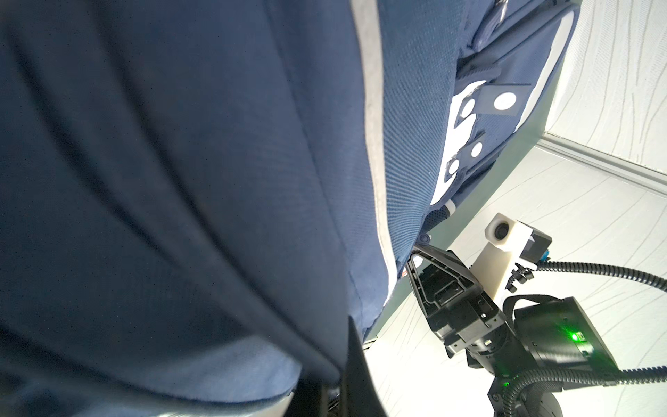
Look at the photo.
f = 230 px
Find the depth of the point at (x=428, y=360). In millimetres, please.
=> 654 mm
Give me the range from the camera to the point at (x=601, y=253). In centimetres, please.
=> 52.9 cm
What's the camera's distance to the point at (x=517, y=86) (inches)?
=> 7.4 in
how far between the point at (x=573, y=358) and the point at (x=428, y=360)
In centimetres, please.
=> 50.7 cm
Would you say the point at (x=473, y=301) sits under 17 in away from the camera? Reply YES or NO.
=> YES
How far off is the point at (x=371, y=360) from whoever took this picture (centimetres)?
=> 74.0 cm
